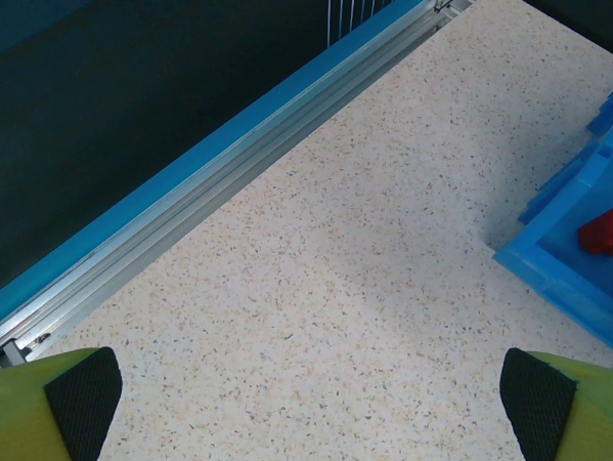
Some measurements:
the red lego at (607, 231) depth from viewpoint - 0.320 meters
camera-to-spot at pixel (557, 249) distance - 0.351 meters
farther one between the spot at pixel (300, 232) and the spot at pixel (609, 9) - The spot at pixel (609, 9)
3D distance between the red lego at (607, 231) and the spot at pixel (545, 316) - 0.084 meters
which nearer the spot at pixel (469, 163) or the spot at pixel (370, 313) - The spot at pixel (370, 313)
lens-to-spot at pixel (329, 245) distance - 0.357 meters
the spot at pixel (545, 316) depth estimate - 0.333 meters
